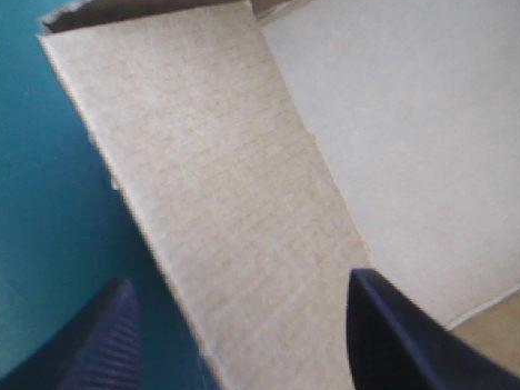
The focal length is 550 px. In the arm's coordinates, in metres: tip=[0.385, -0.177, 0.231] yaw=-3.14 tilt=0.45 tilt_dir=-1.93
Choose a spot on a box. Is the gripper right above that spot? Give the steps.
Box: pixel (311, 106)
Where the gripper would land: (187, 253)
Offset right in the picture ~ 0.063 m
Offset up in the picture ~ 0.073 m
Picture right, in the arm's axes = (cos(yaw), sin(yaw)) = (cos(-3.14), sin(-3.14)) = (-1.000, -0.002)
Picture up, in the arm's axes = (-sin(yaw), cos(yaw)) = (0.002, -1.000)
Move = offset right * picture right + offset up * picture up = 0.063 * (-1.000, -0.002) + 0.073 * (0.002, -1.000) = (-0.063, -0.073) m
New position = tip + move = (0.385, -0.177) + (-0.063, -0.073) = (0.322, -0.250) m
Length of the move = sqrt((-0.063)**2 + (-0.073)**2) = 0.096 m
Lined up (within 0.02 m)? 0.096 >= 0.02, so no
